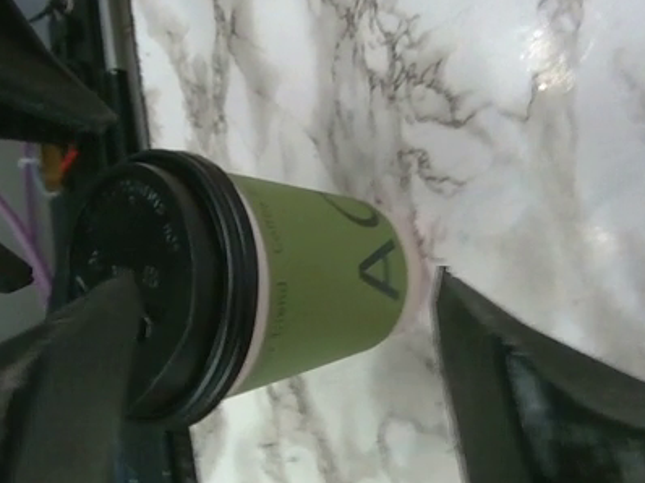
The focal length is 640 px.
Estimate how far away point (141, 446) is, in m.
0.42
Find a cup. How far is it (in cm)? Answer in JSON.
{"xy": [269, 281], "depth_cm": 18.7}
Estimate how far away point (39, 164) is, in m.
0.55
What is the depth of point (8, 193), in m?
0.60
